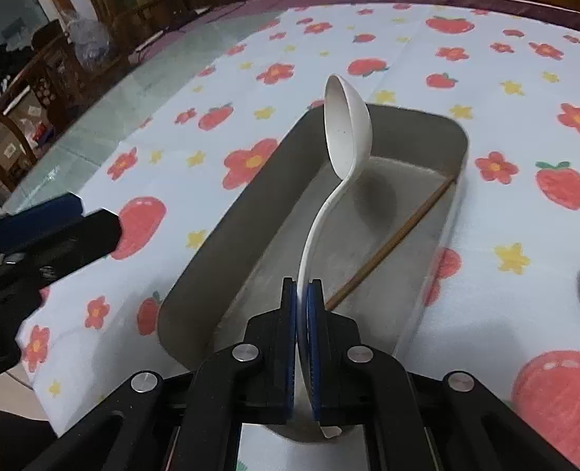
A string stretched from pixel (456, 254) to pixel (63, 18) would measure 224.7 cm.
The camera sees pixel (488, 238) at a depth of 18.8 cm.
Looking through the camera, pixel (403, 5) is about 46.6 cm away.
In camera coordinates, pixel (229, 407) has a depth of 6.4 cm.
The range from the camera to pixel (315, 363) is 8.3 cm.
